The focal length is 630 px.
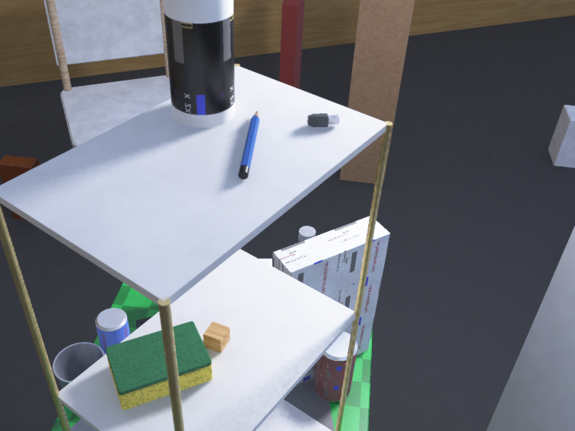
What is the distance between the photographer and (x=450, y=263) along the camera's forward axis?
233.9 cm

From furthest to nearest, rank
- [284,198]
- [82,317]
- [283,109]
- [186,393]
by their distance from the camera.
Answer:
1. [82,317]
2. [186,393]
3. [283,109]
4. [284,198]

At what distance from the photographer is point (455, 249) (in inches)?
94.55

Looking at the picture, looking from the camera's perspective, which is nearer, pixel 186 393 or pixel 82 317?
pixel 186 393

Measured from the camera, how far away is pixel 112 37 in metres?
2.256

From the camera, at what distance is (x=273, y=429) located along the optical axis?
1048 millimetres

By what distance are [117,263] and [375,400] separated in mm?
1511

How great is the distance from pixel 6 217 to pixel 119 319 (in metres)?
1.611

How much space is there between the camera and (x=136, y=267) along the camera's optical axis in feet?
1.584

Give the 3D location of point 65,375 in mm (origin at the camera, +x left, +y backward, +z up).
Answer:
(377, -1065, -273)

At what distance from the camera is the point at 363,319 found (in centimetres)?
112.5

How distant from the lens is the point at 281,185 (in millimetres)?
575

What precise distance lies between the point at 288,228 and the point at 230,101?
1.819 meters

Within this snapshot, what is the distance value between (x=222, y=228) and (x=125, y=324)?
60.7cm

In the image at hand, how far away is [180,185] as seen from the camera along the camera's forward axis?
568 millimetres

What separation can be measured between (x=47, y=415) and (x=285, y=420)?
3.289 feet

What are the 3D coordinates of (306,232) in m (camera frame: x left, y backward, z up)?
(-0.033, -1.108, -0.030)

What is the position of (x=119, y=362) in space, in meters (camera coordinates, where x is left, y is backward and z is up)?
(0.197, -0.733, -0.173)

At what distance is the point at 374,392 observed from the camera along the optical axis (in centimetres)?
187.5

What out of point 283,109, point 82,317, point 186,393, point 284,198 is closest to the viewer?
point 284,198

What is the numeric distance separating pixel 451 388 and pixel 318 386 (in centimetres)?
94.3

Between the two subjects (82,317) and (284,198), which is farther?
(82,317)
